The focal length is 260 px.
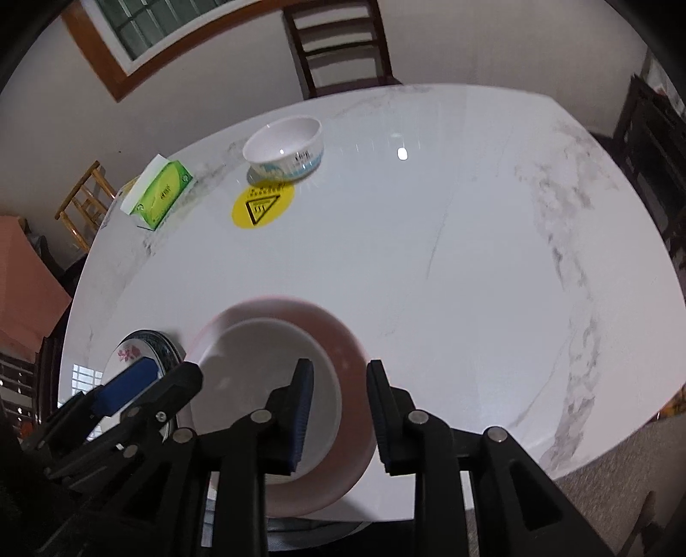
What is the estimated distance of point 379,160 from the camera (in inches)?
13.00

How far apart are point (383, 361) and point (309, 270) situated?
12.3cm

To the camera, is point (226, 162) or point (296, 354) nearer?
point (296, 354)

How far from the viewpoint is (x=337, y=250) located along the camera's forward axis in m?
0.282

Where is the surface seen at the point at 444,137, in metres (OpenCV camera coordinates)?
(0.165, -0.247, 0.330)

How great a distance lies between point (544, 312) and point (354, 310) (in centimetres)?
19.7

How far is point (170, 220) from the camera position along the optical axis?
1.290 feet

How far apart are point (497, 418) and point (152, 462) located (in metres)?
0.239

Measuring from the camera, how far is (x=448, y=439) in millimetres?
63

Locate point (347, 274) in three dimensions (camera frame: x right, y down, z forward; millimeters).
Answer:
(10, -23, 268)

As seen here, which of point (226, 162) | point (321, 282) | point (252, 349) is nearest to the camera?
point (252, 349)

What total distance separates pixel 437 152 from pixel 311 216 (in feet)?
0.675

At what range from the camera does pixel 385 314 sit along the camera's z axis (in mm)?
242

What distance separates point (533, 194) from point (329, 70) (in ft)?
3.190

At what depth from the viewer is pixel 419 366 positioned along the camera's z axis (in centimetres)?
21.6

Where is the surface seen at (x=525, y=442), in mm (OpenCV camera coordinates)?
(167, 131, 163)

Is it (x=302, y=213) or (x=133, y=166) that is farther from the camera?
(x=133, y=166)

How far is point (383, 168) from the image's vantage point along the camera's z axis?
322 mm

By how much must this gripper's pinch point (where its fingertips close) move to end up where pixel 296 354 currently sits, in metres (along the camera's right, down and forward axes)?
(-0.028, 0.002, 0.039)

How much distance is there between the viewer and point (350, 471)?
12.4 centimetres

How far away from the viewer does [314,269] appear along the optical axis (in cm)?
27.8

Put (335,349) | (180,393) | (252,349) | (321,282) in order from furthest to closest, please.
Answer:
(321,282) → (252,349) → (335,349) → (180,393)

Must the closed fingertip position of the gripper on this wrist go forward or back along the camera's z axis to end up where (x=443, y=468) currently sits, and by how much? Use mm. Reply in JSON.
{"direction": "back", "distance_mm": 77}

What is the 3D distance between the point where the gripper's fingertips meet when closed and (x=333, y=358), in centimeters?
2.6

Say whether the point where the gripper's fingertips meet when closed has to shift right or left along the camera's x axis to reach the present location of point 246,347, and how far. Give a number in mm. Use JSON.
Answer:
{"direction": "left", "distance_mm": 67}

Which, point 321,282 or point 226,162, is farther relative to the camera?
point 226,162

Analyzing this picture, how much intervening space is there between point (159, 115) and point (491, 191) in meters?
1.321
